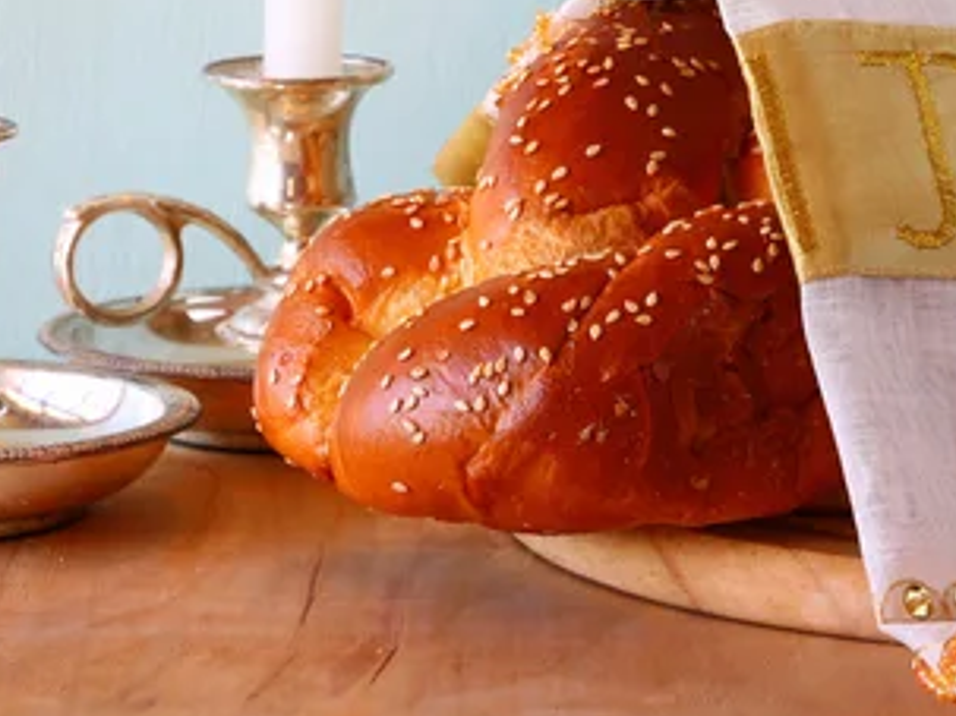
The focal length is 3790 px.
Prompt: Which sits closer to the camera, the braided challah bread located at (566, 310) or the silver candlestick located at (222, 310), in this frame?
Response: The braided challah bread is closer.

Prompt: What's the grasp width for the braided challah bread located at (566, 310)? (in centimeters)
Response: About 11.8 centimeters.

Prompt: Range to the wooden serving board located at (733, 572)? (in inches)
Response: Somewhere near 33.3 inches.

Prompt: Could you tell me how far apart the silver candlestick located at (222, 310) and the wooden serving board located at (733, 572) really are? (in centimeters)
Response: Roughly 23.4 centimeters in a straight line.

